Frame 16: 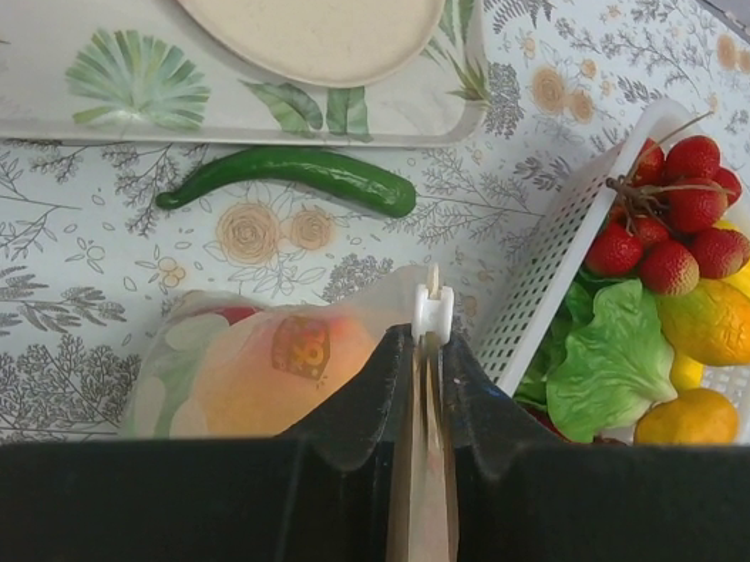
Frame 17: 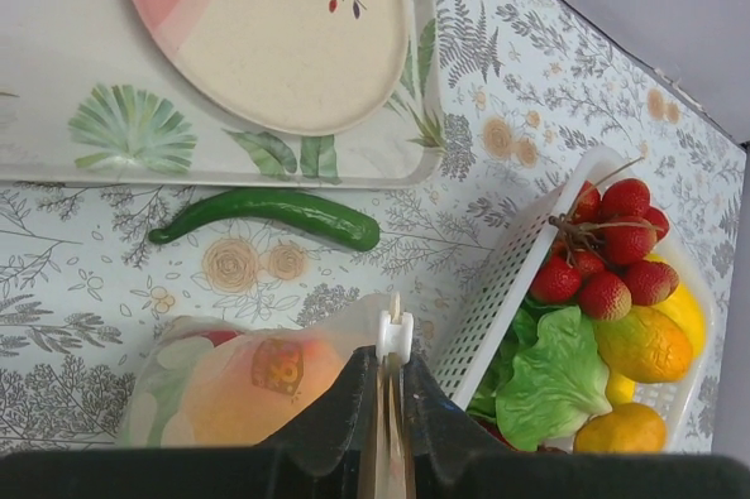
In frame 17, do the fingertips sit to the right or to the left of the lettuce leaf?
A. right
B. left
B. left

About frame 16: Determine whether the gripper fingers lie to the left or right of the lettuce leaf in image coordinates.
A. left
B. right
A. left

